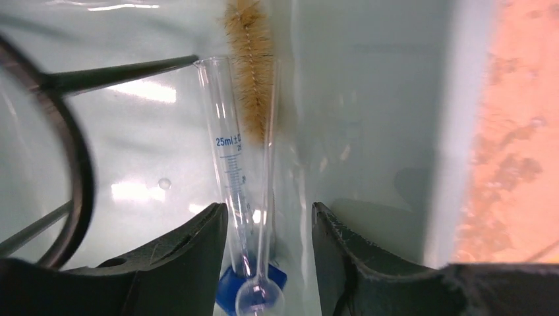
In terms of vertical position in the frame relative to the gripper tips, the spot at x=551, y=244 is further down.
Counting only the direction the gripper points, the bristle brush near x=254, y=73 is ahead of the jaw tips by 8.6 centimetres.
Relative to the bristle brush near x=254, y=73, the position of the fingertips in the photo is lower.
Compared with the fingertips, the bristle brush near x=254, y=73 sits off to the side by 1.2 centimetres to the left.
